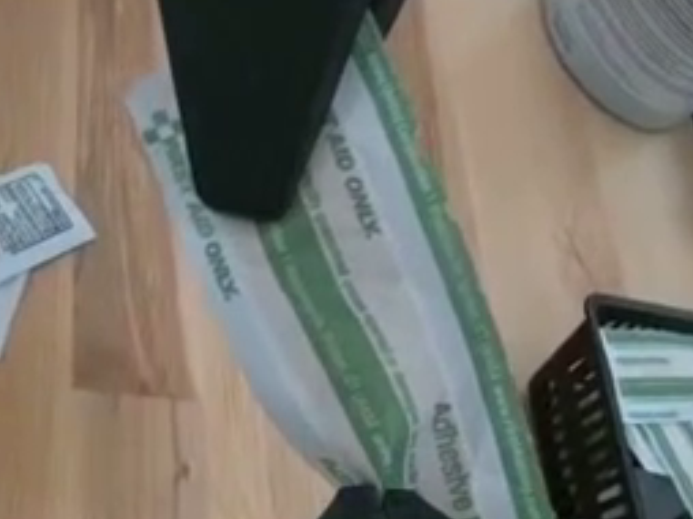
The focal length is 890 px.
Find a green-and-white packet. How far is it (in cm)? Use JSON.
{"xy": [345, 290], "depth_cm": 11.3}
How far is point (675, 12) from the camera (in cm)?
41.8
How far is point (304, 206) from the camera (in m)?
0.11
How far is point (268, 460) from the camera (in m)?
0.29
